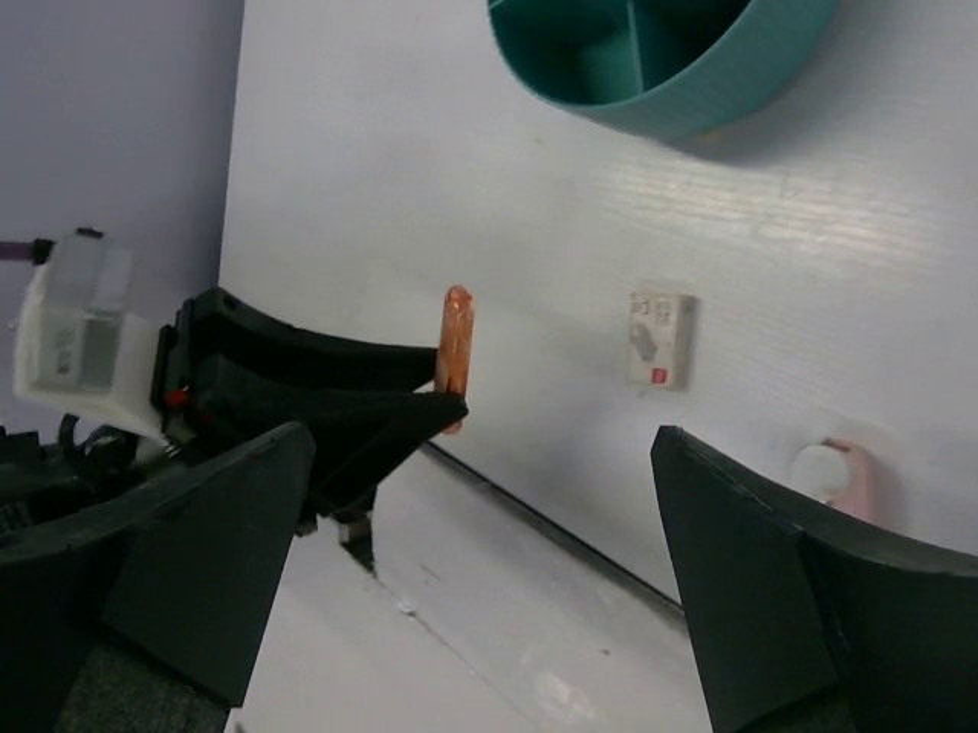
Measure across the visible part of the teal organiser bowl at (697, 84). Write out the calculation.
Physical size: about 13.0 cm
Edges: (512, 70), (796, 70)
Size in pixels = 796 - 512 = 284 px
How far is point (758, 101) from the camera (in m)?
0.28
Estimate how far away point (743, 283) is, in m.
0.32
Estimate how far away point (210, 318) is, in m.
0.26
